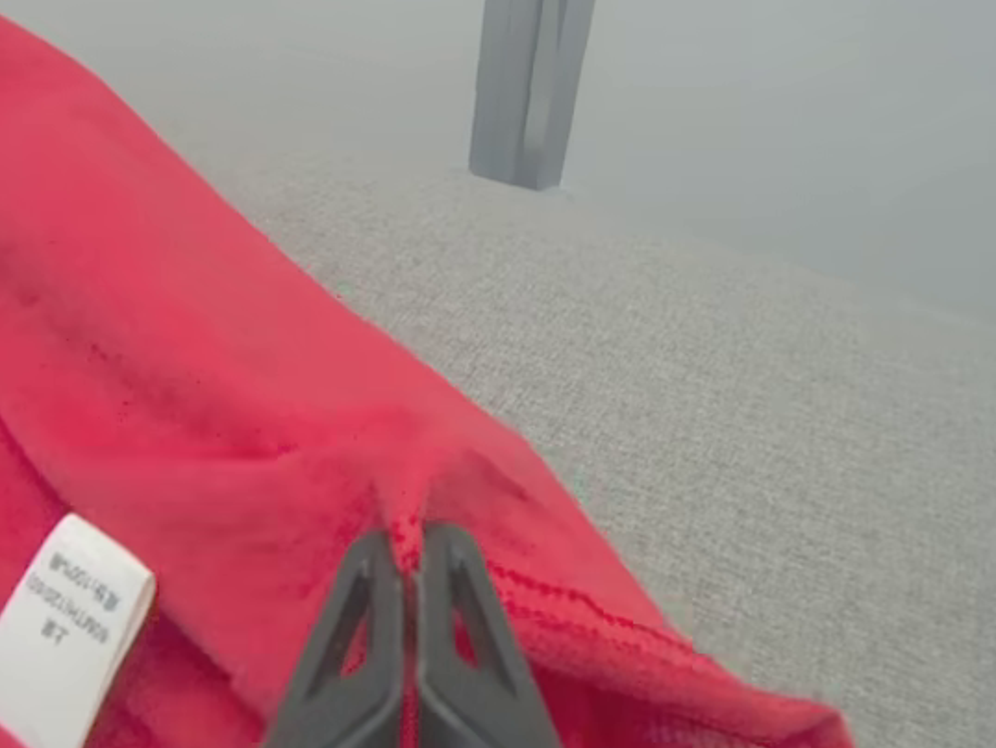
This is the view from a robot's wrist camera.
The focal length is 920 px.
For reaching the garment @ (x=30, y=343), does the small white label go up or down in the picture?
up
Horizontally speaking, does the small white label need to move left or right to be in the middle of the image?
right
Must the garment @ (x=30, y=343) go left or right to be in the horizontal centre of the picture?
right
